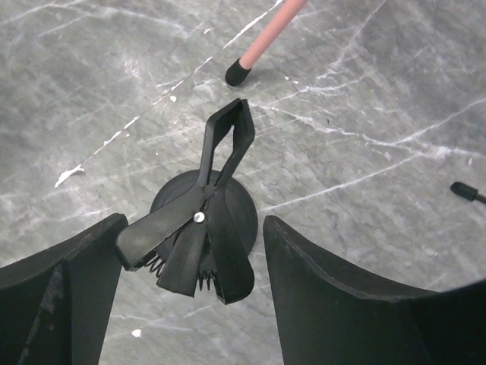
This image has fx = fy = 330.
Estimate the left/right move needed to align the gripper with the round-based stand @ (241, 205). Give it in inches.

Something like 1.6 in right.

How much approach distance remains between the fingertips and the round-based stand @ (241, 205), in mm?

Looks like 108 mm.

